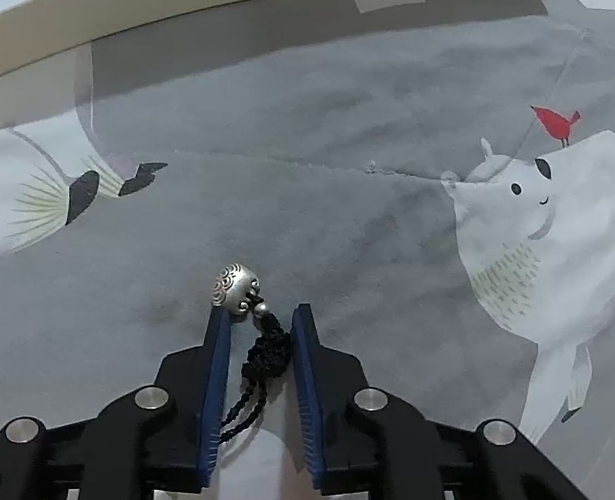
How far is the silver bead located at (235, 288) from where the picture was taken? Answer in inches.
5.1

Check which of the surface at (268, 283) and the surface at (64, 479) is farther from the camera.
surface at (268, 283)

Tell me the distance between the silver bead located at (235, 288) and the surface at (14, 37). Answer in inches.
5.0

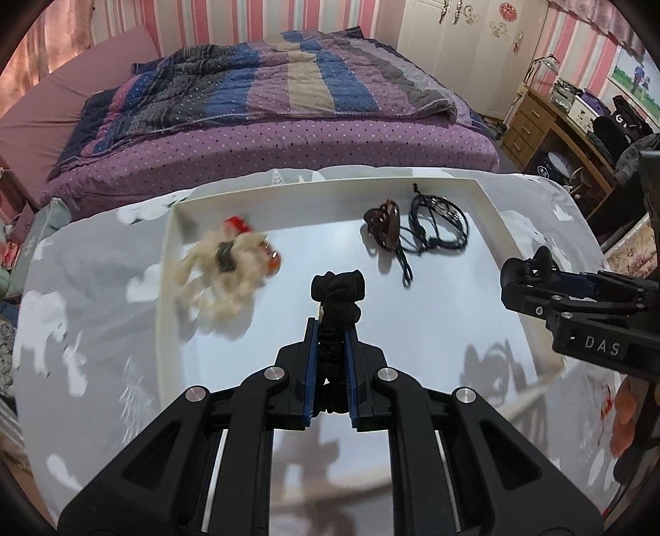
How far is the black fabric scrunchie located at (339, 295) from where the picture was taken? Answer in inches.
4.4

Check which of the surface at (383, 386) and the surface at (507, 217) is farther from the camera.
surface at (507, 217)

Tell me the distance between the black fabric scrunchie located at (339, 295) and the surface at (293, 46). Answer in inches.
74.7

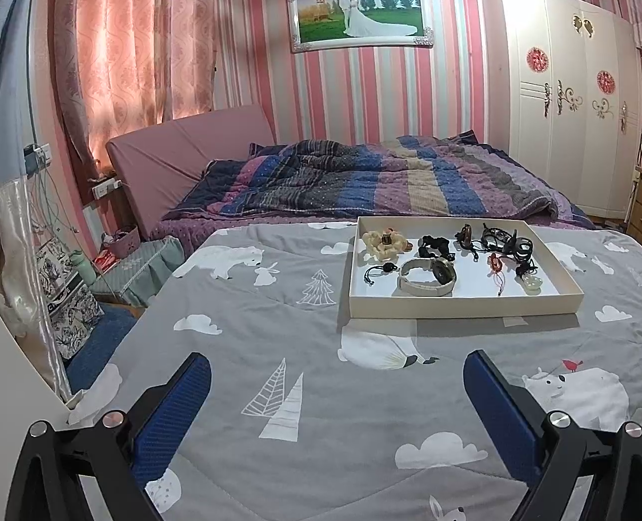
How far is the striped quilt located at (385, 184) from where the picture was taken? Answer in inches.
60.4

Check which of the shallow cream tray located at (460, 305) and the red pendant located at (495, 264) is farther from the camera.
red pendant

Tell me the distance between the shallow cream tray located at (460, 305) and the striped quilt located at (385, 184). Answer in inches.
50.5

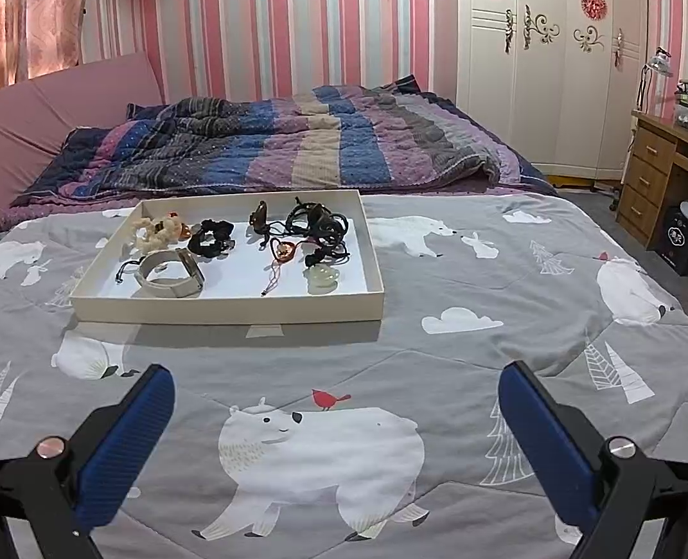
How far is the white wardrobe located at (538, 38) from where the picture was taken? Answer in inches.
79.3

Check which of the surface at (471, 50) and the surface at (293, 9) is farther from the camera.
surface at (293, 9)

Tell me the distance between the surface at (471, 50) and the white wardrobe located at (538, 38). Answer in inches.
19.7

